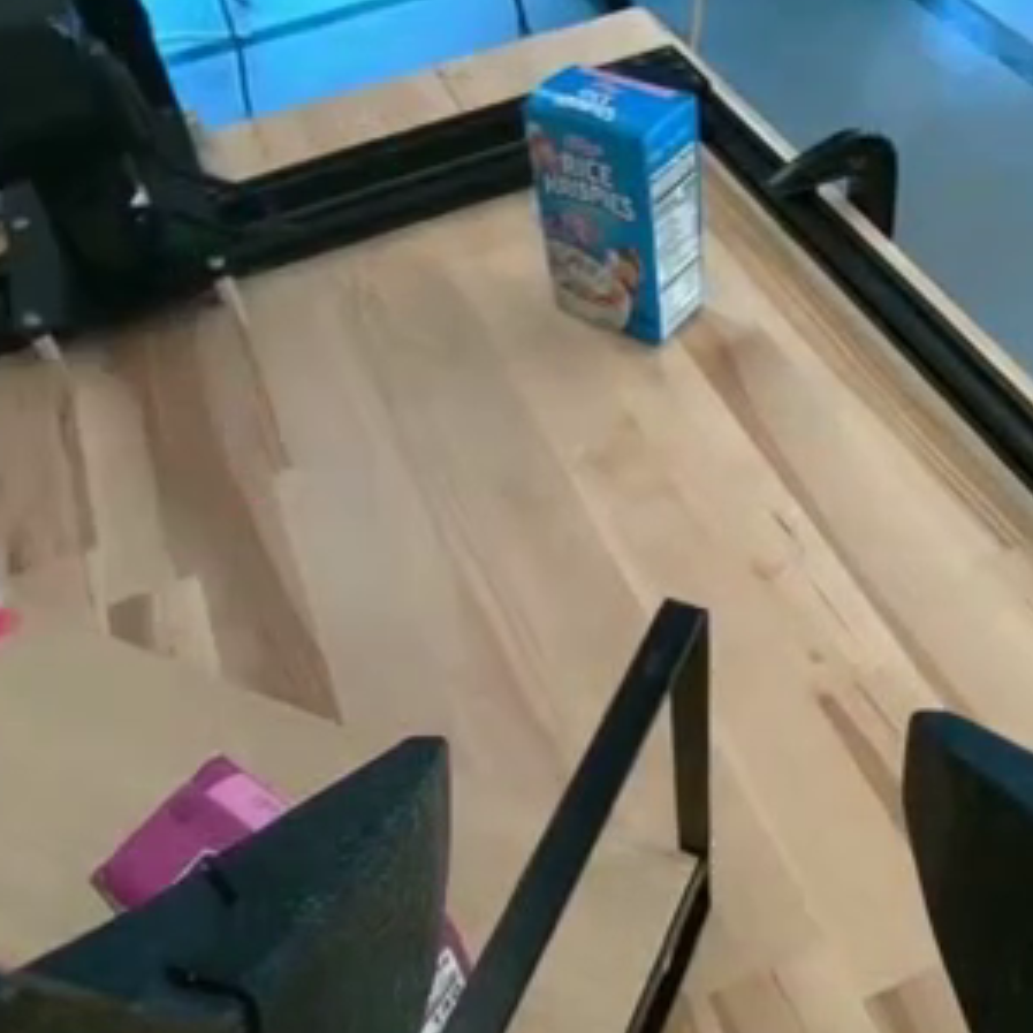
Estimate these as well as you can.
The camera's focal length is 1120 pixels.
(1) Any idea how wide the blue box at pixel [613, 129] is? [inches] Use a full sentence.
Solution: The width across the blue box at pixel [613, 129] works out to 3.3 in.
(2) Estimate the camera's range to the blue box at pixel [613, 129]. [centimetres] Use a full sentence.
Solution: Relative to the camera, the blue box at pixel [613, 129] sits at a depth of 51.1 cm.
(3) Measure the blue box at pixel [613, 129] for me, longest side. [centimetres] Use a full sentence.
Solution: Measured along its longest side, the blue box at pixel [613, 129] is about 12.4 cm.
